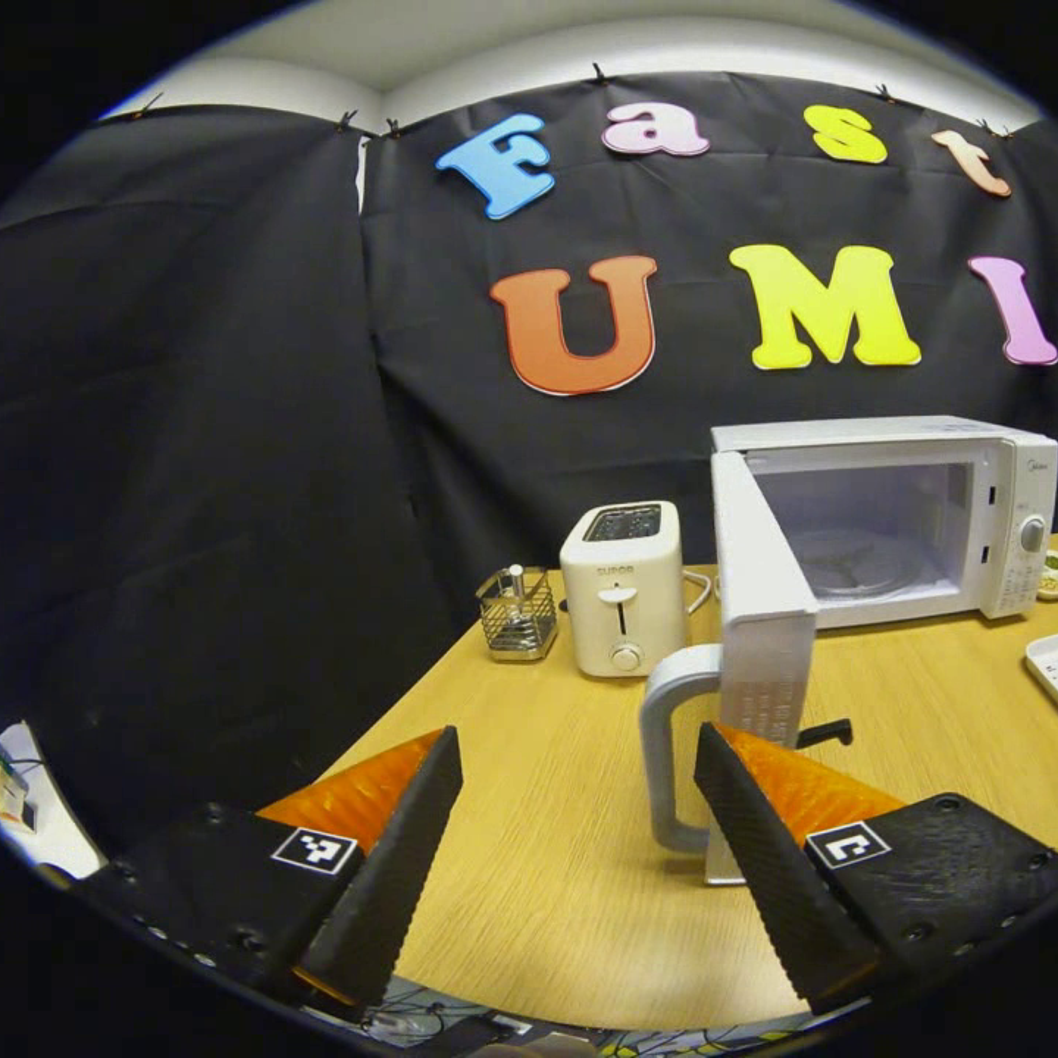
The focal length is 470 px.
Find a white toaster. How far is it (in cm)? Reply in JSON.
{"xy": [622, 553], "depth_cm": 45.1}
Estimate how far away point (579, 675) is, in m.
0.519
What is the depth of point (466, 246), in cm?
77.0
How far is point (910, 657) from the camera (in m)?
0.419
